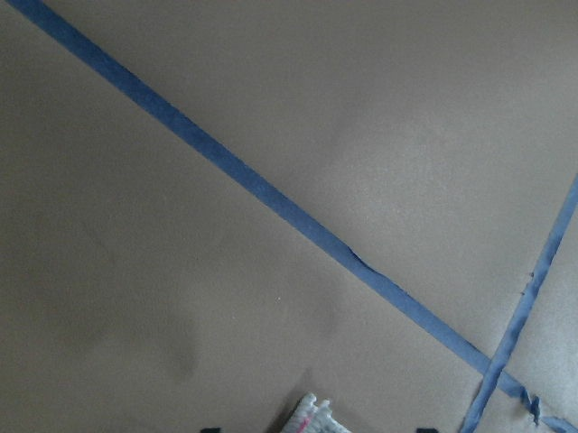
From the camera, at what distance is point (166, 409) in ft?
0.60

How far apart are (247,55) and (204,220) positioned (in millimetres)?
88

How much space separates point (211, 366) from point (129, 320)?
42mm

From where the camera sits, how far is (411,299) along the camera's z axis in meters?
0.23

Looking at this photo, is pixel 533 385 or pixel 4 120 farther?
pixel 533 385

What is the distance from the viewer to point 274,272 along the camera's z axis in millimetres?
205

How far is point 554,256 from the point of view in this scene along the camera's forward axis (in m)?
0.26

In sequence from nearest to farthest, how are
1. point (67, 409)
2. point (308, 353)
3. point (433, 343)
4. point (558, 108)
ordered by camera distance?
point (67, 409), point (308, 353), point (433, 343), point (558, 108)

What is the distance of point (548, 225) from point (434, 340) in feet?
0.36

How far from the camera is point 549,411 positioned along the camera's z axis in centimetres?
24.7

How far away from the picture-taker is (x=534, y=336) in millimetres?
250

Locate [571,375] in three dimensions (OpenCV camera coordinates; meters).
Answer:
(0.173, 0.096, 0.256)

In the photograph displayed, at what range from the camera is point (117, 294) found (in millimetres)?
182

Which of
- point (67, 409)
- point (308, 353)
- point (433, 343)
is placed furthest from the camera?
point (433, 343)

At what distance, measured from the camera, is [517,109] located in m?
0.27

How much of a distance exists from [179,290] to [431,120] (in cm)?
17.0

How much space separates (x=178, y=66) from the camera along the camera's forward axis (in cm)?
20.2

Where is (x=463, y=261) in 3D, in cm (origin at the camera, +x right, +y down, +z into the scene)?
(10.0, 2.4, 24.1)

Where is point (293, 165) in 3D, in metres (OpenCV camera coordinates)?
(0.002, -0.027, 0.215)

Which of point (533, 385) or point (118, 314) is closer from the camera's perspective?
point (118, 314)

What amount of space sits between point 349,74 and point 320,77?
0.058ft

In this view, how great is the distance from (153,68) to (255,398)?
162 millimetres

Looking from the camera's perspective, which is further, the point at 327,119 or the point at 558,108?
the point at 558,108
